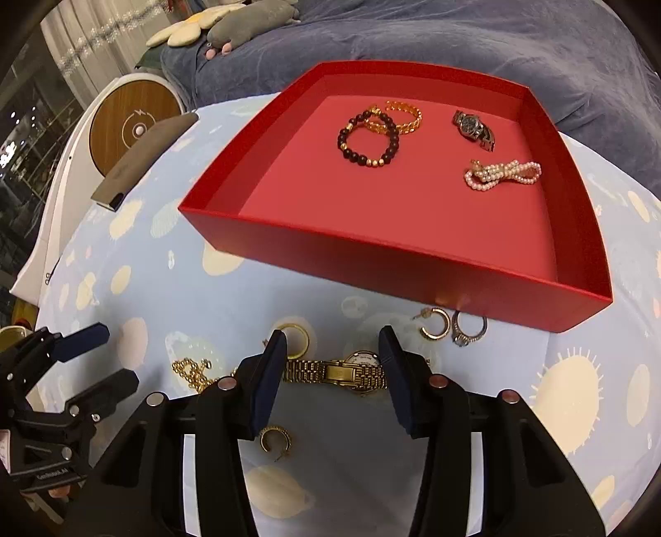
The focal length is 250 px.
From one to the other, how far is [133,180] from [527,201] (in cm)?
46.1

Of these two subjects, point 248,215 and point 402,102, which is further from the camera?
point 402,102

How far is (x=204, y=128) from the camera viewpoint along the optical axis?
302mm

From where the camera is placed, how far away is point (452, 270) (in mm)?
92

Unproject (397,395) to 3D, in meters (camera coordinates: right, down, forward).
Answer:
(0.025, 0.047, 0.084)

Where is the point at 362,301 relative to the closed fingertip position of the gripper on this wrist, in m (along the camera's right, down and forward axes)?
(0.016, -0.019, 0.009)

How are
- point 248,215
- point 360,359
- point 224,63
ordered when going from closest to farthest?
point 360,359 → point 248,215 → point 224,63

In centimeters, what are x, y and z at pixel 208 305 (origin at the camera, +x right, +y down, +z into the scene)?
(-8.2, 2.5, 15.6)

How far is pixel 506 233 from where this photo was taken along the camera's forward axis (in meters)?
0.14

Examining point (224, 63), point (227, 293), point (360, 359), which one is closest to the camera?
point (360, 359)

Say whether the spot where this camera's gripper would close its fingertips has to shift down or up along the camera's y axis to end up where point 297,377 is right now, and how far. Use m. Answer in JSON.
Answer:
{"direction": "down", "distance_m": 0.019}

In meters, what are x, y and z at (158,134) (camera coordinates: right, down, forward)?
(-0.295, -0.230, 0.319)

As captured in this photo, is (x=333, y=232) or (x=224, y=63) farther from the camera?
(x=224, y=63)

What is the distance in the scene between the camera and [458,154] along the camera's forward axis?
179 millimetres

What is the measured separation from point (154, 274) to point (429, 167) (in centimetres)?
24.4

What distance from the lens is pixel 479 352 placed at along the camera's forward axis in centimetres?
11.2

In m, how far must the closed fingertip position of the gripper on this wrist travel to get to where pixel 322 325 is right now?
0.01

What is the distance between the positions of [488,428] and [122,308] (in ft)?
0.88

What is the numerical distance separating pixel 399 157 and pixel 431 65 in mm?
131

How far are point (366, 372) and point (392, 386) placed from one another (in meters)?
0.03

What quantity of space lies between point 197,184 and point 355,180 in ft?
0.37

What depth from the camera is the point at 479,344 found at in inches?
4.47

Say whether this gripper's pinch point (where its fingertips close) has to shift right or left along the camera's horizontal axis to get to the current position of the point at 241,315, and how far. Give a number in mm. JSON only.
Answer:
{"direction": "left", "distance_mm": 56}

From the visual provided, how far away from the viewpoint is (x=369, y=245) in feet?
0.33

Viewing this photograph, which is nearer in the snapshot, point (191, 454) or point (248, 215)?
point (191, 454)

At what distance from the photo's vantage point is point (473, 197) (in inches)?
6.15

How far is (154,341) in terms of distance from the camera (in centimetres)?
15.1
